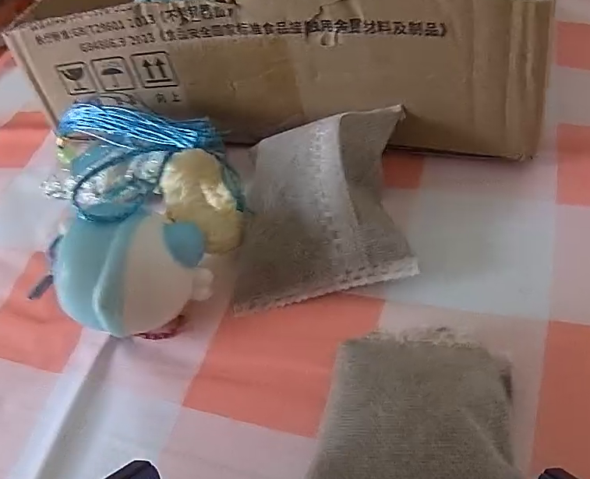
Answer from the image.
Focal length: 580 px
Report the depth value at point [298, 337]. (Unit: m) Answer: 0.194
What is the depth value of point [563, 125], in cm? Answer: 24.1
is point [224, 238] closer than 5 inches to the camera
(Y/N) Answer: N.
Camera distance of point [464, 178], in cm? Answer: 22.8
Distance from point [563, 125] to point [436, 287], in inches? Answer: 4.4
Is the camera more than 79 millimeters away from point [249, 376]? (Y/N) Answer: Y.
